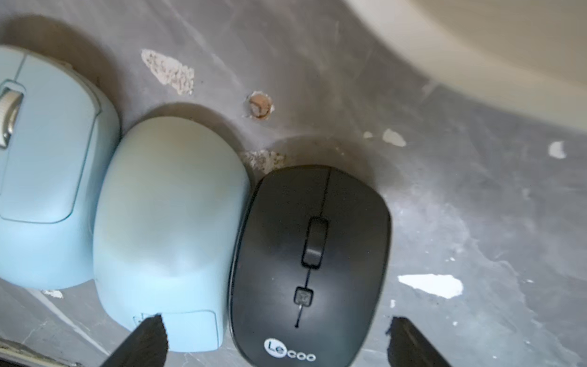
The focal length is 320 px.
pixel <518, 140> camera distance: 11.9 centimeters
3D dist pixel <309, 116> to pixel <446, 230>: 7.2 centimeters
pixel <574, 135> distance from pixel <118, 310>: 17.8 centimeters
range to pixel <118, 310>: 12.7 centimeters
3D distance between pixel <373, 112> and pixel <518, 140>: 5.1 centimeters
pixel <309, 116> observed depth: 11.8 centimeters
pixel <574, 135> z-depth: 11.6 centimeters
pixel <446, 230>-pixel <539, 43> closer to camera: Pixel <539, 43>
